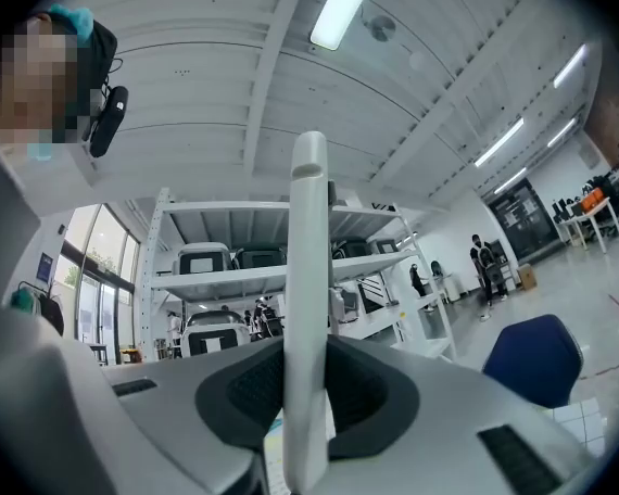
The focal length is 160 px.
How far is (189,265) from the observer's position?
28.58 inches

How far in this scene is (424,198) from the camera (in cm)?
313.1

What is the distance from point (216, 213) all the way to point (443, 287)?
4.74 m

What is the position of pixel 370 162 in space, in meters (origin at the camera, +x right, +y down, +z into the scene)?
(0.860, -1.204, 2.081)

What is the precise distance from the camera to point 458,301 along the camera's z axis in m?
2.92

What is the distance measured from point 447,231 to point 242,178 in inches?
178.99

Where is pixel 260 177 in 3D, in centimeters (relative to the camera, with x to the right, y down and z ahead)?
(-53.8, -76.4, 167.2)

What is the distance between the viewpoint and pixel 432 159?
2.10 metres

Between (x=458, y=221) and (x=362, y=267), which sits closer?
(x=362, y=267)

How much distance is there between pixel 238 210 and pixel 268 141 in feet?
3.53

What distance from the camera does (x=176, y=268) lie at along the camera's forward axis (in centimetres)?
69.9

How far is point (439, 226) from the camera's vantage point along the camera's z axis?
3584mm

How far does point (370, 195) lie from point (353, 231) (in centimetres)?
109.1

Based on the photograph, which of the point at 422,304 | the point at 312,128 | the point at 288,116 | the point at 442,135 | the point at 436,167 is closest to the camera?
the point at 422,304

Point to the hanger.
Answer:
(32, 288)

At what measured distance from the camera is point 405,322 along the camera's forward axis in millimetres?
1449

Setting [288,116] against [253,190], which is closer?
[288,116]

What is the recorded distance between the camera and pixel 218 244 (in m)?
0.85
